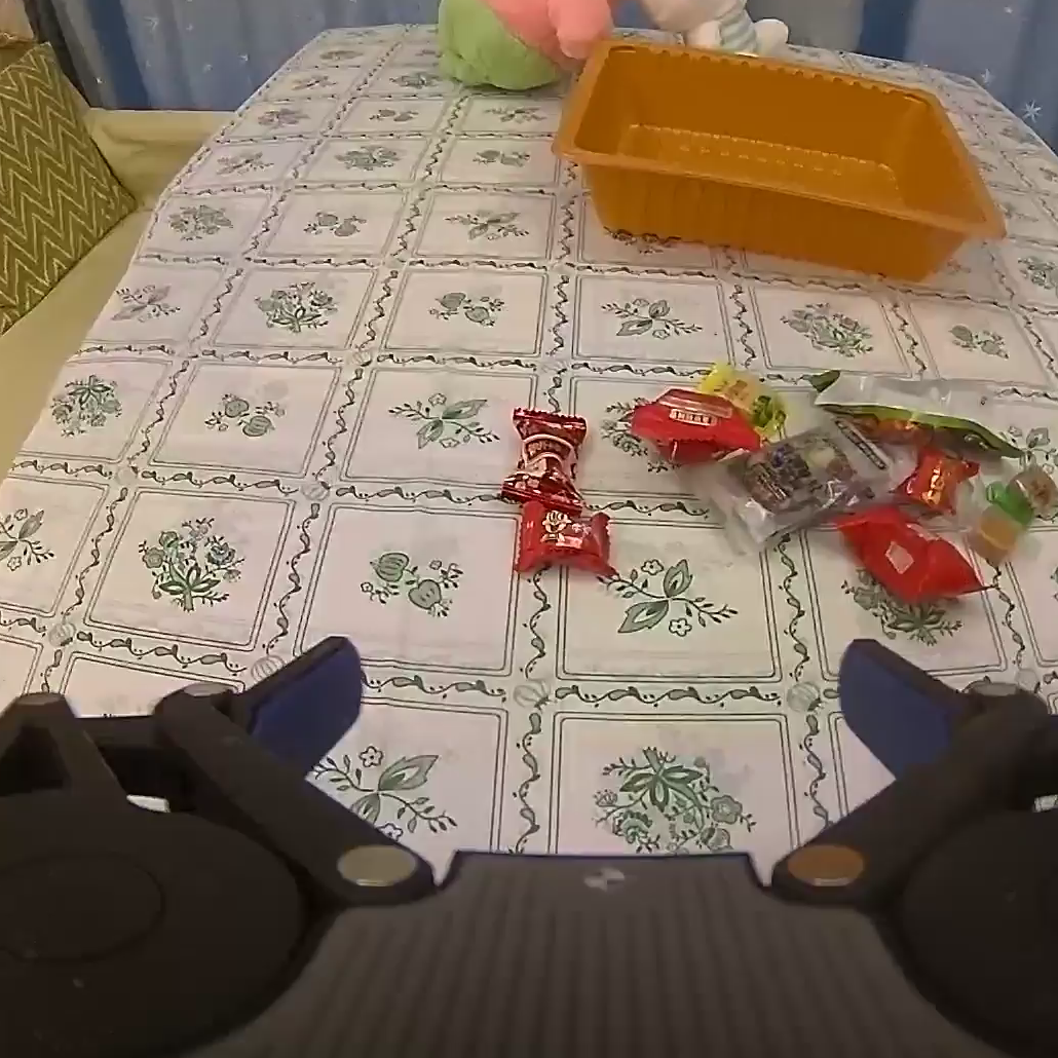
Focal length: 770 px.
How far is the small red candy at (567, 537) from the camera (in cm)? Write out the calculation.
Actual size ≈ 3.6 cm
Edges: (519, 535), (608, 540)
Size in the image = sqrt((608 - 519)^2 + (540 - 535)^2) = 89 px
Distance from the camera = focal length * actual size / size in the image = 770 * 3.6 / 89 = 31.1 cm
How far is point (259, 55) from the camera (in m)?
1.029
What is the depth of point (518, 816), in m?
0.235
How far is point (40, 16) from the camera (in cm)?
89.9
